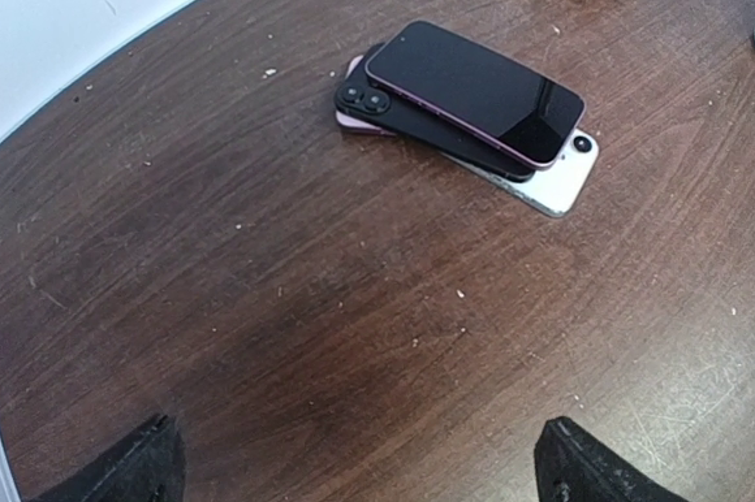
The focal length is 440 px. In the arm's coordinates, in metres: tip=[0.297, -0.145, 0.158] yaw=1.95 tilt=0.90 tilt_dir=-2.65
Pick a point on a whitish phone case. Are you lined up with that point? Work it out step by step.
Whitish phone case: at (551, 191)
Going straight down, the gripper lands at: (397, 435)
Offset right in the picture ≈ 0.103 m
Offset up in the picture ≈ 0.143 m
Picture right, in the arm's axes = (cos(yaw), sin(yaw)) = (cos(1.95), sin(1.95)) = (-0.370, 0.929)
Picture up, in the arm's axes = (-sin(yaw), cos(yaw)) = (-0.929, -0.370)
Move = offset right * picture right + offset up * picture up = 0.103 * (-0.370, 0.929) + 0.143 * (-0.929, -0.370) = (-0.171, 0.043) m
Goal = tip + move = (0.297, -0.145) + (-0.171, 0.043) = (0.126, -0.102) m
Length of the move = sqrt((-0.171)^2 + 0.043^2) = 0.176 m
Lined up (within 0.02 m)? 0.176 >= 0.02, so no
